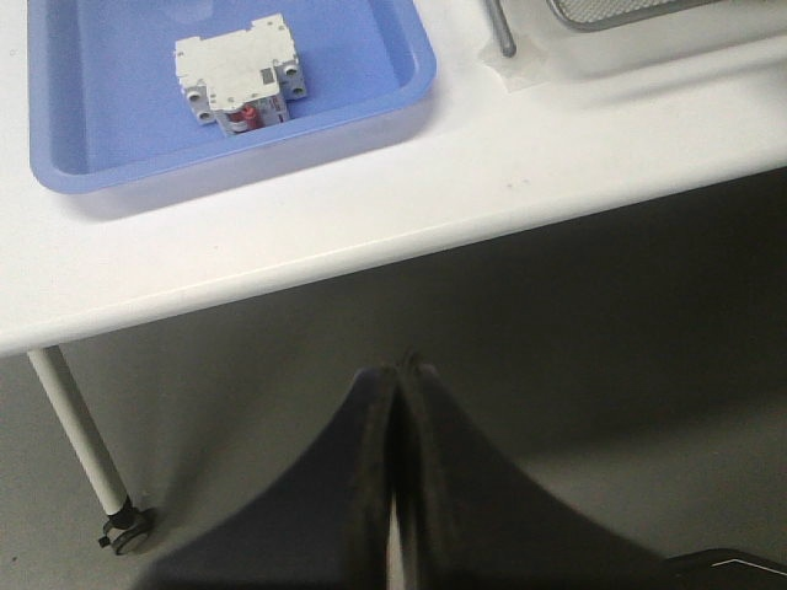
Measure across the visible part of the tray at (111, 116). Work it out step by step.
Actual size ≈ 25.6 cm
Edges: (30, 96), (421, 96)
Size in pixels = 421 - 30 = 391 px
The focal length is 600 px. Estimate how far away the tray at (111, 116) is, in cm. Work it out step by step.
Depth = focal length × actual size / size in pixels = 600 × 25.6 / 391 = 39.3 cm
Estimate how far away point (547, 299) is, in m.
1.137
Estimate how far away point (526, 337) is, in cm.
111.6
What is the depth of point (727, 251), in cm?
113.0
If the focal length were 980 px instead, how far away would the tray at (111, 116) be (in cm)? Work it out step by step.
Depth = focal length × actual size / size in pixels = 980 × 25.6 / 391 = 64.2 cm
